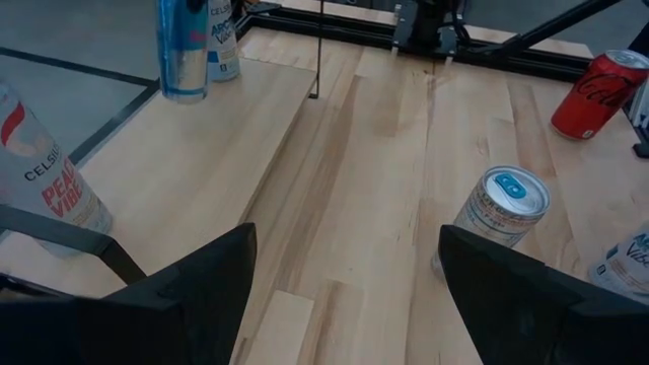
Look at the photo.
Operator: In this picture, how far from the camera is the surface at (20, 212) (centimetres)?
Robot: The surface at (20, 212) sits about 16.5 centimetres away.
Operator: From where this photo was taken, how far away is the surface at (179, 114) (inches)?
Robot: Roughly 17.1 inches from the viewpoint.
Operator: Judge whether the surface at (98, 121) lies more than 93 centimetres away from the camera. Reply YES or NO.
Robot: YES
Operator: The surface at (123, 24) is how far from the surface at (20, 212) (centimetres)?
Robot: approx 342.8 centimetres
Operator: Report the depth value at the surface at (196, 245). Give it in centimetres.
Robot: Close to 31.1 centimetres.
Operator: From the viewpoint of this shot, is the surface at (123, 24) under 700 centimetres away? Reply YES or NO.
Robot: YES
